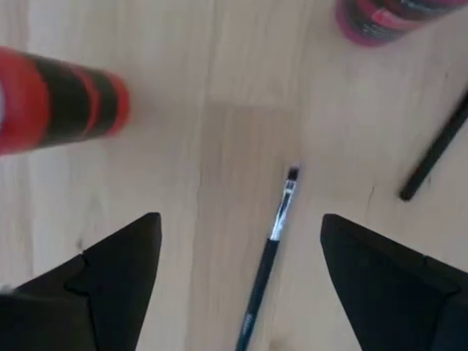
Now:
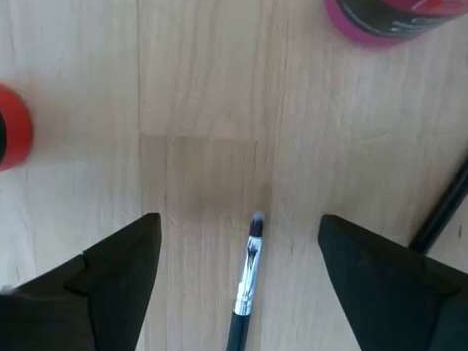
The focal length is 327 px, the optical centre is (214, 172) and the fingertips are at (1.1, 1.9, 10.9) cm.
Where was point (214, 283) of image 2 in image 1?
[254, 217]
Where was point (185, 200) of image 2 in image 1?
[236, 155]
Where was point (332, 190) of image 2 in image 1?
[346, 148]
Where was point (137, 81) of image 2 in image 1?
[208, 64]
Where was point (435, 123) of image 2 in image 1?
[416, 104]
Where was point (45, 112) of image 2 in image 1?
[139, 90]
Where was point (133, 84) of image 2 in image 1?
[206, 67]
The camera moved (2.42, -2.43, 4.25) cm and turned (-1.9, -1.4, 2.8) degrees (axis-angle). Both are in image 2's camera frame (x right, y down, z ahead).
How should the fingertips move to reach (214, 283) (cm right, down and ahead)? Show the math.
Match in image 1: (254, 217)
Lens distortion: small
Without the rotation = (254, 217) rotated by (1.9, 1.4, -2.8) degrees = (264, 204)
Shift in y = 204 − 283 = -79 px
Pixels from centre = 204 − 172 = 32 px
Depth = (focal length × move down − pixels from centre × move ahead) ÷ shift = (327 × (-2.43) − 32 × 4.25) ÷ (-79) = (-794.61 − 136) ÷ (-79) = -930.61 ÷ (-79) = 11.8 cm
Right of the camera = (x − centre x) × depth ÷ focal length = (214 − 214) × 11.8 ÷ 327 = 0.0 cm
Down from the camera = (y − centre y) × depth ÷ focal length = (283 − 172) × 11.8 ÷ 327 = 4.0 cm
From the fingertips = (right, down, depth) − fingertips = (0.0, 4.0, 11.8) − (1.1, 1.9, 10.9) = (-1.1, 2.1, 0.9) cm
Is that point where the fingertips would close? no
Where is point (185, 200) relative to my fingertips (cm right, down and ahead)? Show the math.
Match in image 1: (236, 155)
Lens distortion: small
Without the rotation = (236, 155) rotated by (1.9, 1.4, -2.8) degrees = (243, 143)
Shift in x = 243 − 185 = 58 px
Pixels from centre = 243 − 214 = 29 px
Depth = (focal length × move right − pixels from centre × move ahead) ÷ shift = (327 × 2.42 − 29 × 4.25) ÷ 58 = (791.34 − 123.25) ÷ 58 = 668.09 ÷ 58 = 11.5 cm
Right of the camera = (x − centre x) × depth ÷ focal length = (185 − 214) × 11.5 ÷ 327 = -1.0 cm
Down from the camera = (y − centre y) × depth ÷ focal length = (200 − 172) × 11.5 ÷ 327 = 1.0 cm
From the fingertips = (right, down, depth) − fingertips = (-1.0, 1.0, 11.5) − (1.1, 1.9, 10.9) = (-2.1, -0.9, 0.6) cm
Is that point where the fingertips would close? maybe
